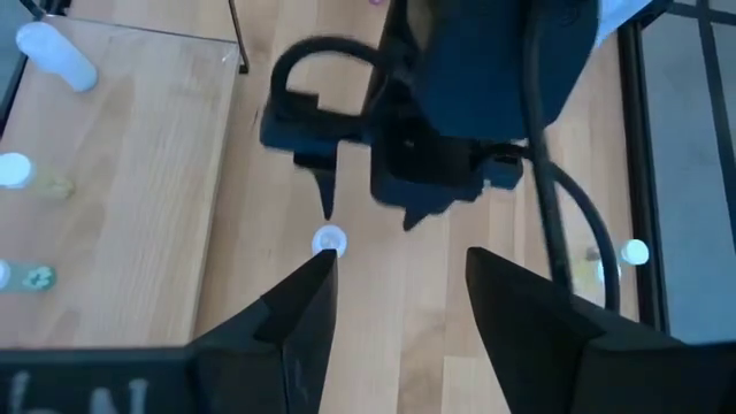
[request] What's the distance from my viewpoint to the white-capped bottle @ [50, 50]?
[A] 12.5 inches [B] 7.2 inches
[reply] A
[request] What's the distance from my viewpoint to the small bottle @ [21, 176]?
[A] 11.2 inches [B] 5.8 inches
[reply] A
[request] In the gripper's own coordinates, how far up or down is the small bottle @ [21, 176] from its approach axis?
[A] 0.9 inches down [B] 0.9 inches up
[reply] A
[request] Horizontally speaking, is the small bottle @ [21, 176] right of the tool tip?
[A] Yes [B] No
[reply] B
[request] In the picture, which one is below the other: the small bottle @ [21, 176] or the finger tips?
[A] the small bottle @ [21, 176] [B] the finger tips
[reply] B
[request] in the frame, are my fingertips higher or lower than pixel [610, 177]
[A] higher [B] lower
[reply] B
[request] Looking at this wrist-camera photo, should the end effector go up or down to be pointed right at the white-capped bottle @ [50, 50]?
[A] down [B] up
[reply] B
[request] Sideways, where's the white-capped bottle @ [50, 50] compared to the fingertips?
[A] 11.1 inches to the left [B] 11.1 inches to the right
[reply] A
